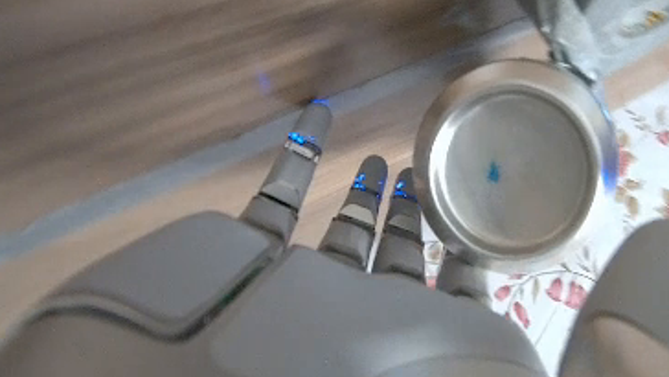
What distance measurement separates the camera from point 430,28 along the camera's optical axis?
0.175 meters

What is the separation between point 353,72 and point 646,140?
19.61 inches

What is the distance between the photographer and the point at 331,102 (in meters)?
0.191

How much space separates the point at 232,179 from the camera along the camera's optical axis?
21.0cm

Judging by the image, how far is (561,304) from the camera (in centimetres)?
41.3

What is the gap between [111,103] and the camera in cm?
14.3

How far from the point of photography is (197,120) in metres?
0.166

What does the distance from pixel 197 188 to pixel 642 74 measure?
0.475 m

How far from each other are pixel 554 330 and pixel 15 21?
0.461 meters

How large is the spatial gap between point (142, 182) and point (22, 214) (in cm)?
3.6

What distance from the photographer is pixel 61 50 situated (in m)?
0.123

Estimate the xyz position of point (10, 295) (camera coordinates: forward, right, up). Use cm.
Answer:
(21.3, -13.5, -4.2)

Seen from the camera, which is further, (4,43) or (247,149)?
(247,149)

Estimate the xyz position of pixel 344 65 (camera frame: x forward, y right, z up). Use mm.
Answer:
(173, 5, 47)

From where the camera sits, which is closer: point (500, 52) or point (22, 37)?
point (22, 37)

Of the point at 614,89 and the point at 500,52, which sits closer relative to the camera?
the point at 500,52

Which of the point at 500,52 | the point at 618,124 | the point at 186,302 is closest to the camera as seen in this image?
the point at 186,302

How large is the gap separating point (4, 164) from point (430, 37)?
0.508 ft

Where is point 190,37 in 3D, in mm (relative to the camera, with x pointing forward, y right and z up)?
(133, -41, 41)

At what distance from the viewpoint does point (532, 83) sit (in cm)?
11.3

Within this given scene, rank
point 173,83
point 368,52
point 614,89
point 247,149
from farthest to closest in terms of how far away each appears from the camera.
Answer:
point 614,89
point 247,149
point 368,52
point 173,83

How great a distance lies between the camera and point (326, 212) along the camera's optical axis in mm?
305

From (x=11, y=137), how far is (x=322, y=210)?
0.182 meters
